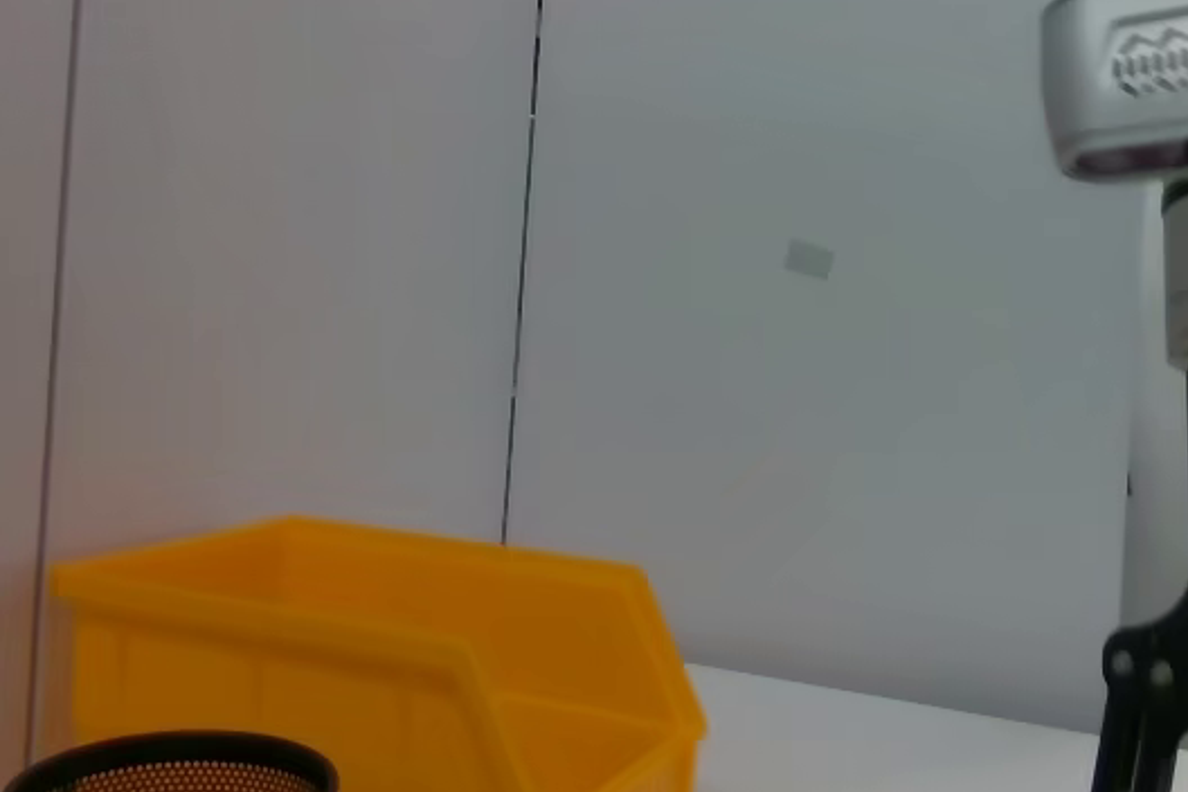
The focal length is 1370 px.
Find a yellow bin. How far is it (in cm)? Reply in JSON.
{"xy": [466, 676], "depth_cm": 44.7}
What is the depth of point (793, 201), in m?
0.885
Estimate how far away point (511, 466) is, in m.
0.931
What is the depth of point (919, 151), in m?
0.865
